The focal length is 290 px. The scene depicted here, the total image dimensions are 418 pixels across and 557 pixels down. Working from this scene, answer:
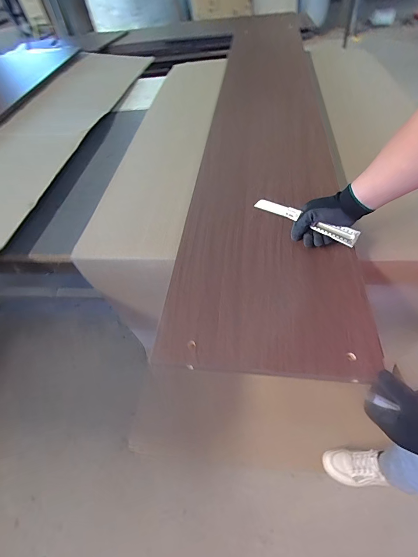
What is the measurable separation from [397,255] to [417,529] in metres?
0.823

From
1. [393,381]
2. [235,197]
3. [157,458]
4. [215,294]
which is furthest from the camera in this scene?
[157,458]

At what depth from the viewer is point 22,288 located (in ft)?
4.008

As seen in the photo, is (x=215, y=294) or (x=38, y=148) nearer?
(x=215, y=294)

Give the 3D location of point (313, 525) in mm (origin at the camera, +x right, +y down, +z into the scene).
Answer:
(311, 738, 859)

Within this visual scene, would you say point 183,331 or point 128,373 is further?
point 128,373

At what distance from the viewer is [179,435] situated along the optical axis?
1057mm

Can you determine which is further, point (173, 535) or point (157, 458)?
point (157, 458)

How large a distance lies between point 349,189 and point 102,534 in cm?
115.6

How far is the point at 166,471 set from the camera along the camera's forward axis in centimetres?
97.6

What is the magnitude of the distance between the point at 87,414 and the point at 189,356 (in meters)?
0.818

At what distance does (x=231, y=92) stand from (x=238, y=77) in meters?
0.090

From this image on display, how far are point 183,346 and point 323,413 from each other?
84.5 cm

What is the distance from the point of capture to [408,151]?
1.249 feet

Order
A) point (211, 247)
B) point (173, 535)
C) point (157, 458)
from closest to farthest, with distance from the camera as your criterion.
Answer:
point (211, 247)
point (173, 535)
point (157, 458)

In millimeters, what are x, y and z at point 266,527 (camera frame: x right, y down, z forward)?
(173, 746, 862)

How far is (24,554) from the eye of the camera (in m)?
0.868

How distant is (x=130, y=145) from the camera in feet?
3.535

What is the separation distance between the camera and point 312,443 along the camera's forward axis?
1001 mm

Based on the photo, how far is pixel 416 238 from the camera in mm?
588

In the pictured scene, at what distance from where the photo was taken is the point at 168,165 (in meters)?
1.280

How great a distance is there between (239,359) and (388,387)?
7.98 inches

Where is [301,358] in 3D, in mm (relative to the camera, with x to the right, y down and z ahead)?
(140, 121, 435)
